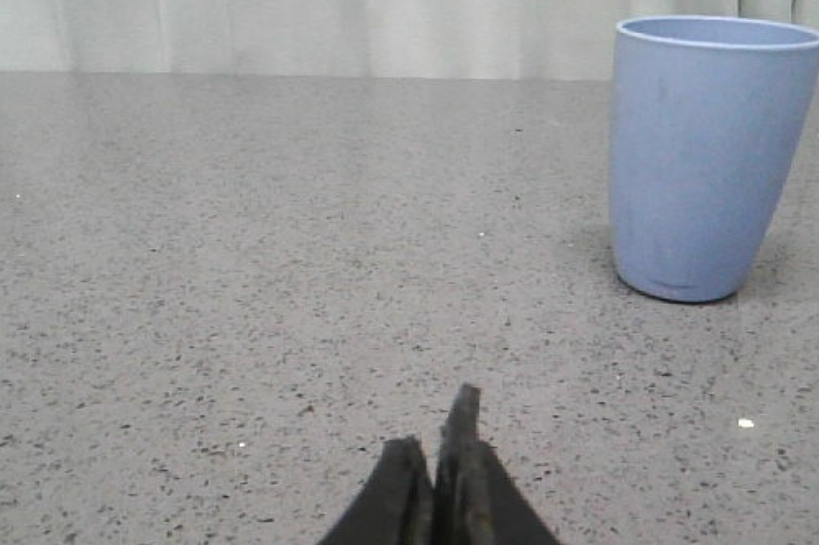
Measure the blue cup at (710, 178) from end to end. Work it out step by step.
True span ≈ 12.0 cm
Opposite edges: (701, 301), (723, 18)
Apparent span = sqrt((723 - 701)^2 + (301 - 18)^2) = 284 px
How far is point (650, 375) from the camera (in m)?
0.288
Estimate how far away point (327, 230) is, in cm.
40.8
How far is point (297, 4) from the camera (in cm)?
71.9
